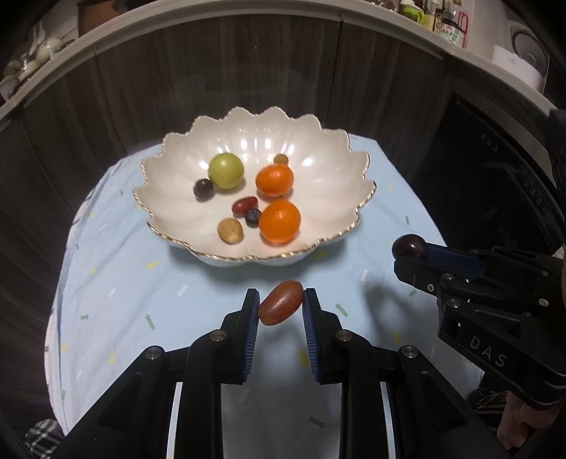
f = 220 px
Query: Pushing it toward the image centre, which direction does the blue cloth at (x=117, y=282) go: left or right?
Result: Right.
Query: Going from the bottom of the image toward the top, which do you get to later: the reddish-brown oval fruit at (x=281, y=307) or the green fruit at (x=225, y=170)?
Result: The green fruit.
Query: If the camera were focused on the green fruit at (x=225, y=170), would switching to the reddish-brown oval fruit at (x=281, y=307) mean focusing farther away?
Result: No.
